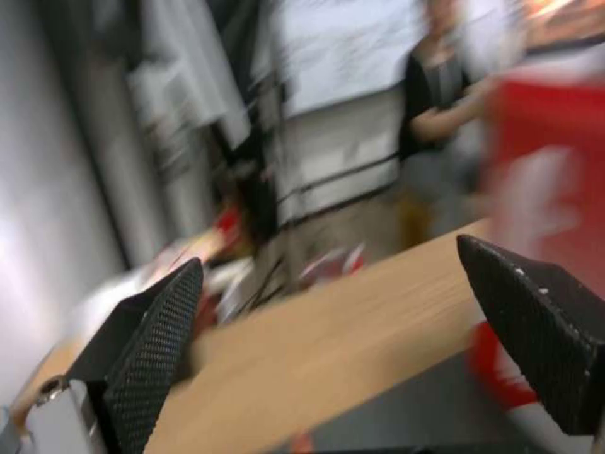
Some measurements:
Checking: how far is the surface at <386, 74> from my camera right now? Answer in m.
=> I'd estimate 2.363 metres.
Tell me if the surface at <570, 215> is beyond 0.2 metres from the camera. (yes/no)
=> Yes.
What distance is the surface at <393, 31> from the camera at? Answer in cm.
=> 226.9 centimetres.
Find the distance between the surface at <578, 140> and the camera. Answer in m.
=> 0.275 metres from the camera.
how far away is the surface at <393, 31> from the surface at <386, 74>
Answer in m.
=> About 0.225 metres.
